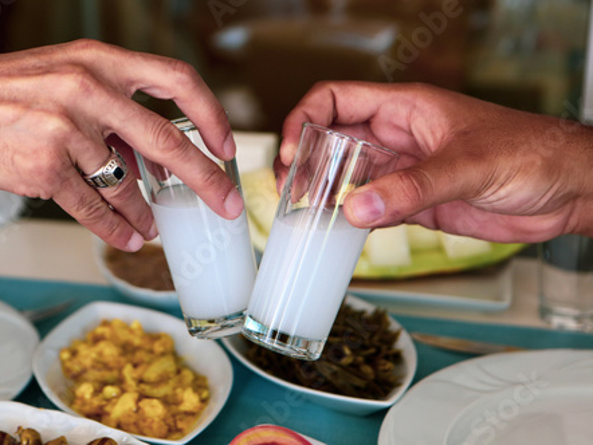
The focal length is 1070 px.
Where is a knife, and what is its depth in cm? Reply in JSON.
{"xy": [464, 345], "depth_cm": 78.7}
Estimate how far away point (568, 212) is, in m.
0.799
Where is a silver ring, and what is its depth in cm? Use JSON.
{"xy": [109, 172], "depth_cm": 66.6}
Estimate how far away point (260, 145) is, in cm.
98.4
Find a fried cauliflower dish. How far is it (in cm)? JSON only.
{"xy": [134, 381], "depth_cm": 72.6}
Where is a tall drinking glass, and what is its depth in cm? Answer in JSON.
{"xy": [313, 244], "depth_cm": 62.5}
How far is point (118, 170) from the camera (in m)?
0.668
